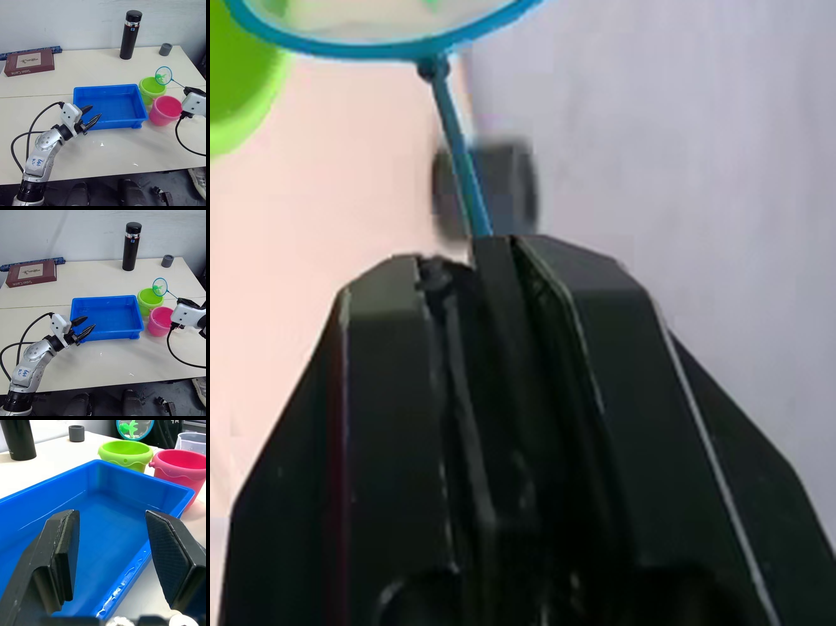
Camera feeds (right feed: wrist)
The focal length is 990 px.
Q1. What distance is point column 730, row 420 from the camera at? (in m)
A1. 0.069 m

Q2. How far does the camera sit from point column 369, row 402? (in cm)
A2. 6.6 cm

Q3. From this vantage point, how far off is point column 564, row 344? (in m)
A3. 0.071 m

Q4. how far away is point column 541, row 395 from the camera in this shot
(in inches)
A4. 2.8 in

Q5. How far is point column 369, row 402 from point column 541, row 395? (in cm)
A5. 1.3 cm

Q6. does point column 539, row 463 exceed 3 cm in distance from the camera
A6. yes

